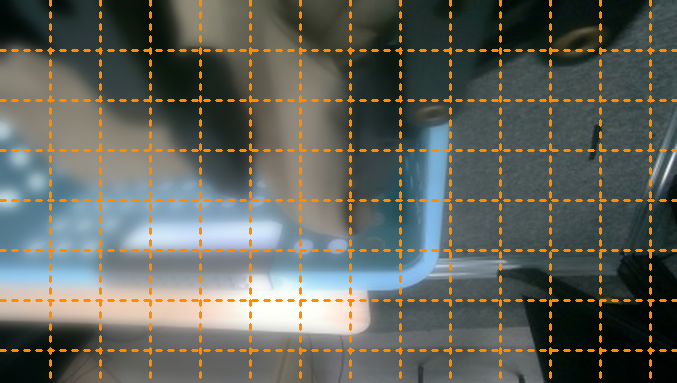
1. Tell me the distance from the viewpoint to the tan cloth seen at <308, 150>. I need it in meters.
~0.092 m.
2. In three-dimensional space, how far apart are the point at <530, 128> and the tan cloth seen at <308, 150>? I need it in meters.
~0.930 m.
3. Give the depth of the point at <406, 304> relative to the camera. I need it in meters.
~1.238 m.
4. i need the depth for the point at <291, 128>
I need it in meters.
~0.089 m.
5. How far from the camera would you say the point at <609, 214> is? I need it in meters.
~0.968 m.
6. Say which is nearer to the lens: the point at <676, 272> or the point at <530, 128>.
The point at <530, 128>.
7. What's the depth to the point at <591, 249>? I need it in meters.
~1.035 m.
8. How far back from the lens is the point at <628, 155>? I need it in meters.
~0.874 m.
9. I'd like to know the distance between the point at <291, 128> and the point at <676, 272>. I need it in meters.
~1.411 m.
